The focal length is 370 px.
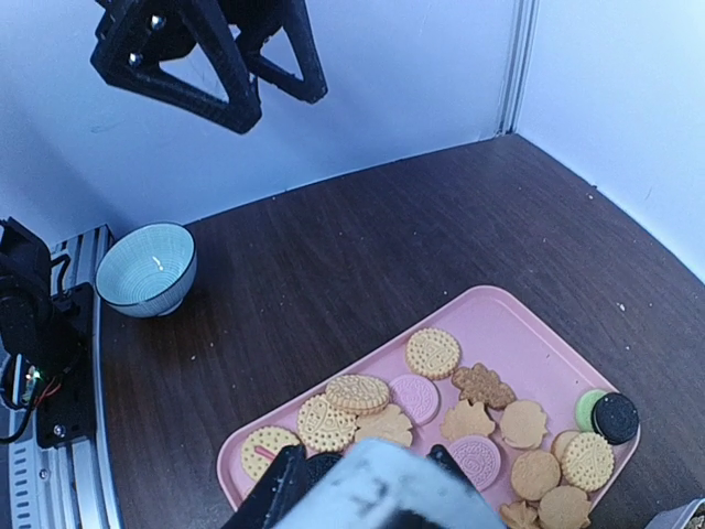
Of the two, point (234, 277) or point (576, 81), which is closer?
point (234, 277)

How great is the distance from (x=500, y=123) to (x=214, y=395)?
66.2 centimetres

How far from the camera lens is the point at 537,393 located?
28.3 cm

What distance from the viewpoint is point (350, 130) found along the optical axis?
1.768 feet

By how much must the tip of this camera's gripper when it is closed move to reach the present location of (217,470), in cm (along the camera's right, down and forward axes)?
(-10.6, 10.0, 14.2)

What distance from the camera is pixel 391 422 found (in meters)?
0.26

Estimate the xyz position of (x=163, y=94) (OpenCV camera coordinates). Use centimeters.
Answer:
(-8.6, -7.4, 13.8)

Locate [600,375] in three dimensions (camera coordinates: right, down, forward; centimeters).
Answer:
(23.0, 10.8, 29.2)

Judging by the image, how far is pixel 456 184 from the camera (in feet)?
1.64

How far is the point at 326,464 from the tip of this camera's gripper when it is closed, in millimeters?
177

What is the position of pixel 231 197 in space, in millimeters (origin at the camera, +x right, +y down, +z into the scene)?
(-186, -93, 524)

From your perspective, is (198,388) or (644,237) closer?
(198,388)

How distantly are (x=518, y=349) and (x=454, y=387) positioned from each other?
74mm

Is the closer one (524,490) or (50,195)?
(524,490)

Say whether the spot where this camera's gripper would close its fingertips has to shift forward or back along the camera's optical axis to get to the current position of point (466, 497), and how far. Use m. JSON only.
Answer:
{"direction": "back", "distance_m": 0.028}

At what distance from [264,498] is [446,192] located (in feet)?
1.53

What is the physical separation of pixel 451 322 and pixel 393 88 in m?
0.37

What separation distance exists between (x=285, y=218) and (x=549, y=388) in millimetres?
347

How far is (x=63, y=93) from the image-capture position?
1.034ft

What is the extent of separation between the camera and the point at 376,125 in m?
0.55

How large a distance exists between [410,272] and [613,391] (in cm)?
23.6

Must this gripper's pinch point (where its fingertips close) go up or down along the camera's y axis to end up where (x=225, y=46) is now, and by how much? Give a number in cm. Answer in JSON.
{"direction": "up", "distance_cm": 14.0}

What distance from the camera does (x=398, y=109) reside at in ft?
1.80

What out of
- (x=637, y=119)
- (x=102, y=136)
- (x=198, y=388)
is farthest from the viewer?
(x=637, y=119)

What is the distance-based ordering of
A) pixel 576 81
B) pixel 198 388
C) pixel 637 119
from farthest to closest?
pixel 576 81 > pixel 637 119 > pixel 198 388

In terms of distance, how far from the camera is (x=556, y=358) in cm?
30.5

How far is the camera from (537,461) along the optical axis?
0.23 m
